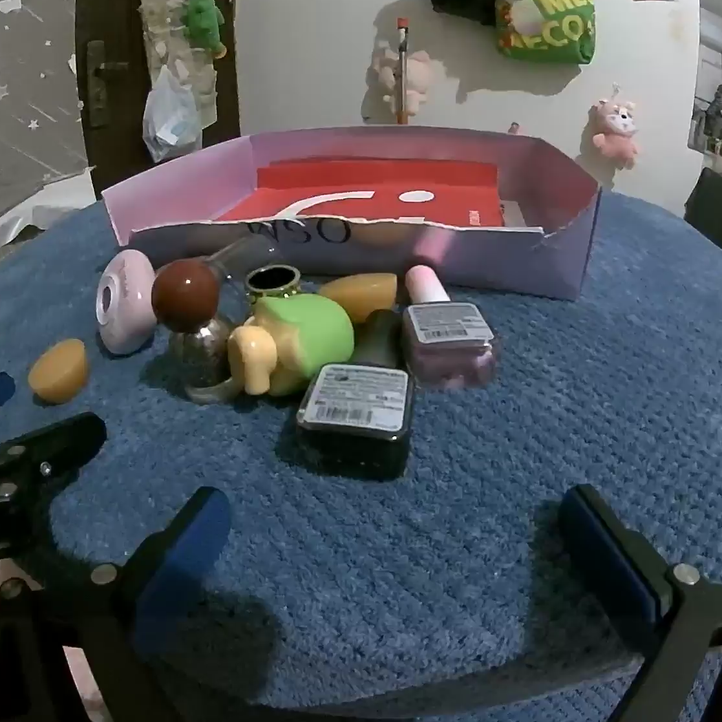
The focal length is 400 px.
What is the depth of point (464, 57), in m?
1.014
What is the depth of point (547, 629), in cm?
8.3
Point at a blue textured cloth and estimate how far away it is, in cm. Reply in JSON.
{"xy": [427, 592], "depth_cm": 9.3}
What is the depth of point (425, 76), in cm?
104.8
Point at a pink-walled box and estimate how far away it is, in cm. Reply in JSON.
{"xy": [165, 213], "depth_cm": 27.3}
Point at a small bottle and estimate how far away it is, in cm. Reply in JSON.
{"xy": [449, 341], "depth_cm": 14.3}
